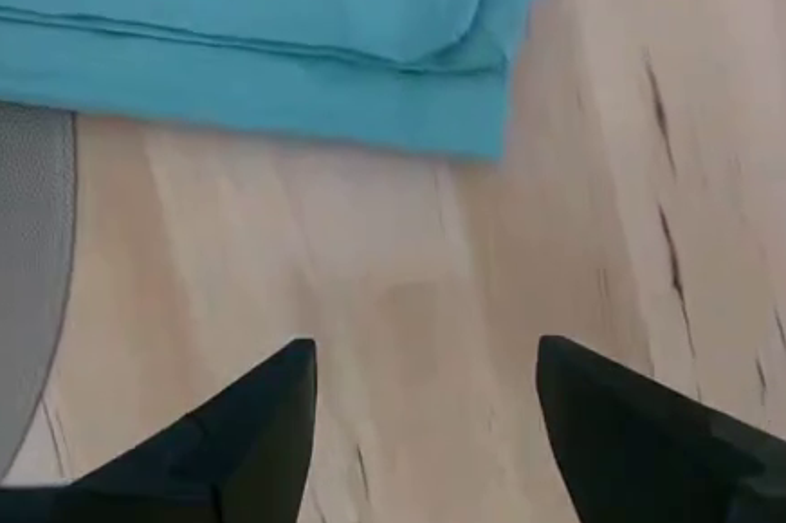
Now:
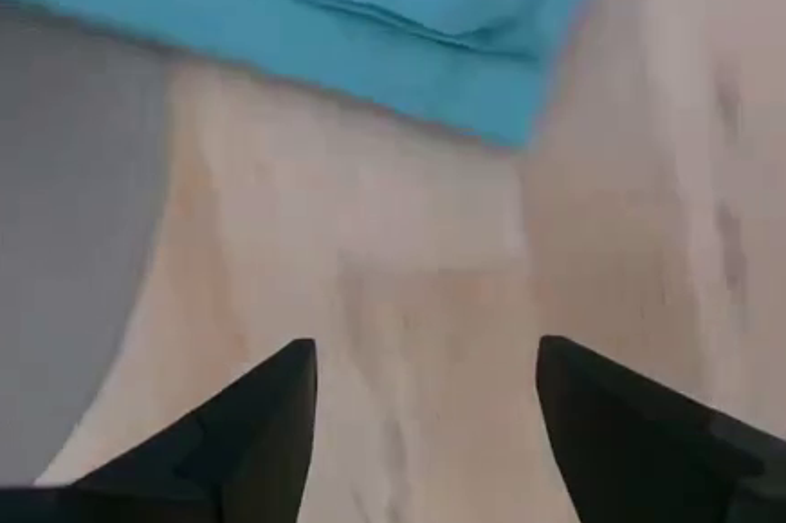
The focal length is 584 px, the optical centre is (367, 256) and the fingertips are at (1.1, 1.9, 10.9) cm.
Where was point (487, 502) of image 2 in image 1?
[449, 510]
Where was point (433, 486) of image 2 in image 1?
[395, 496]
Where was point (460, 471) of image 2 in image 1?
[421, 480]
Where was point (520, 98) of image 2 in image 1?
[484, 112]
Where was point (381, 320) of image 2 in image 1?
[335, 329]
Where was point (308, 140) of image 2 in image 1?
[262, 174]
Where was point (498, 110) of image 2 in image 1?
[458, 128]
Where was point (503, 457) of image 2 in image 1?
[463, 463]
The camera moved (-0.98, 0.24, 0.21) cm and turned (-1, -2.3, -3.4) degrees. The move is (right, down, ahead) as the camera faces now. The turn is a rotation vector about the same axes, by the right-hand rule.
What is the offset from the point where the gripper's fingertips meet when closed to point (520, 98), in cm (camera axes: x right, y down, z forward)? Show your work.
Same point in image 1: (484, 112)
Lens distortion: small
Corrected for the turn = (484, 112) rotated by (1, 2.3, 3.4) degrees = (518, 108)
Disparity in y = 108 - 98 = 10 px
Pixels from centre = 108 - 256 = -148 px
Depth = (focal length * move down - pixels from centre * move ahead) / disparity = (584 * 0.24 - (-148) * 0.21) / 10 = (140.16 - (-31.08)) / 10 = 171.24 / 10 = 17.1 cm
Right of the camera = (x - centre x) * depth / focal length = (520 - 367) * 17.1 / 584 = 4.5 cm
Down from the camera = (y - centre y) * depth / focal length = (98 - 256) * 17.1 / 584 = -4.6 cm
From the fingertips = (right, down, depth) - fingertips = (4.5, -4.6, 17.1) - (1.1, 1.9, 10.9) = (3.4, -6.5, 6.2) cm
Between the fingers? no
